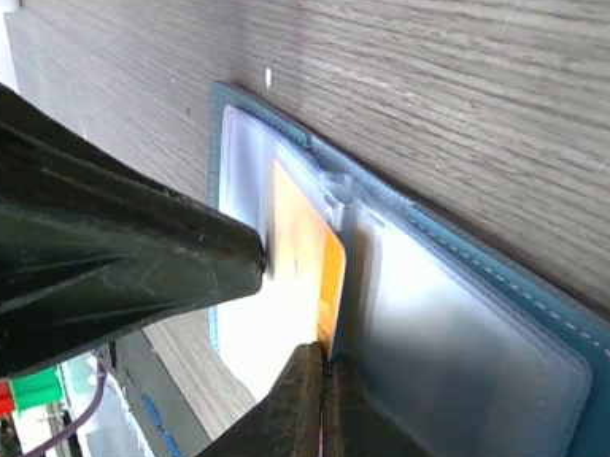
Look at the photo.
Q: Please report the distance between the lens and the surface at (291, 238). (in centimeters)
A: 16.3 cm.
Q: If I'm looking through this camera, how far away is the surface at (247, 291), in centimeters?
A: 17.5 cm.
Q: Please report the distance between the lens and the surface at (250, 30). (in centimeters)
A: 17.8 cm.
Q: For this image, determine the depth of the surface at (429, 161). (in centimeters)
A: 12.1 cm.
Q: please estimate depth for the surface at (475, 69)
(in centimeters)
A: 10.7 cm.
